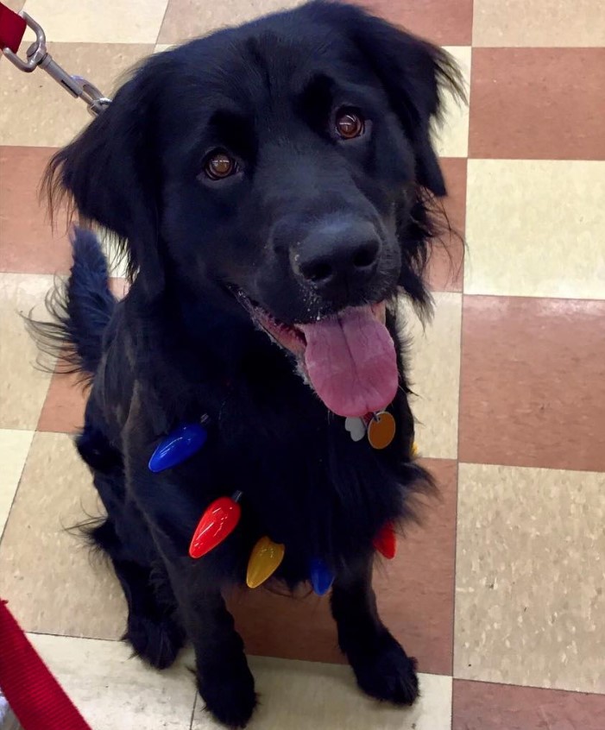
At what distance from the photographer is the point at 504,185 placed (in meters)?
2.07

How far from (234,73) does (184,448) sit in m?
0.48

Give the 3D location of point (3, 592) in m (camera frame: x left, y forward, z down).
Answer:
(0.57, 1.64, 0.43)

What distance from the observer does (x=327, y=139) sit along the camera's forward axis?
1059 mm

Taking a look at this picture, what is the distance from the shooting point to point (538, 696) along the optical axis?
147cm

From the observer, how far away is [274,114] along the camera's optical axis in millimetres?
1033

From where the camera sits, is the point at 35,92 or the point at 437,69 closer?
the point at 437,69

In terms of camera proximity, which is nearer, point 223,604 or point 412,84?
point 412,84

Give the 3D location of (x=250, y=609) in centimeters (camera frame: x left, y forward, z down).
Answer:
(10, 160, 45)

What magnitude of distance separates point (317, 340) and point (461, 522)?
0.75m

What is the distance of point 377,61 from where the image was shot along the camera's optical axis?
115 centimetres

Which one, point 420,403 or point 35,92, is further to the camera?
point 35,92

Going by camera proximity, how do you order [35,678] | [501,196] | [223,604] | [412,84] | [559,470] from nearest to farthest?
[35,678] → [412,84] → [223,604] → [559,470] → [501,196]

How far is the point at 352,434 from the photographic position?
3.90 ft

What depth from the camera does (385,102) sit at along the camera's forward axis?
3.71ft

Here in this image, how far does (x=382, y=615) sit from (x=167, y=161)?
93cm

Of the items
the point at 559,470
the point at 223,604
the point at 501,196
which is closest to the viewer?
the point at 223,604

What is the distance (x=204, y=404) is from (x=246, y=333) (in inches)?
4.9

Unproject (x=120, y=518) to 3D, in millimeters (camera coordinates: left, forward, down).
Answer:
(323, 1529, 272)

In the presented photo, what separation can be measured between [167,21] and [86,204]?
1534mm

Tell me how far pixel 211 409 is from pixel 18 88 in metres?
1.64

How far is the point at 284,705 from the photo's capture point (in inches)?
58.6

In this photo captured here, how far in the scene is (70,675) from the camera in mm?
1537
